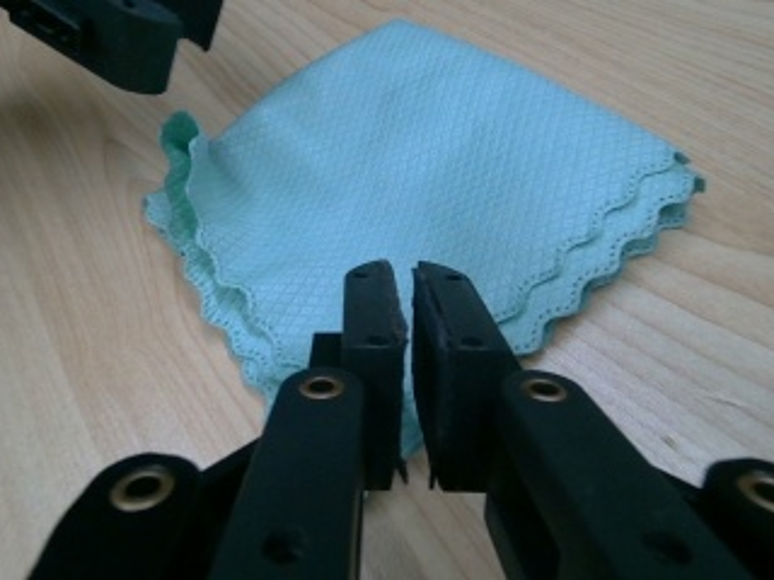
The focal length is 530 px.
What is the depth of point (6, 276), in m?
0.17
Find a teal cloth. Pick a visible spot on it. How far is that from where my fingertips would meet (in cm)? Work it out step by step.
Where the fingertips would meet: at (401, 320), depth ≈ 11.2 cm
Teal cloth: at (414, 153), depth ≈ 16.7 cm
Ahead = object depth − fingertip depth = 16.7 − 11.2 = 5.5 cm
Right of the fingertips ≈ 0.9 cm
Down from the fingertips ≈ -5.0 cm
Distance = √(ahead² + right² + down²) = √(5.5² + 0.9² + (-5.0)²) = 7.5 cm
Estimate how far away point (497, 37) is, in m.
0.20
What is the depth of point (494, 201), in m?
0.15
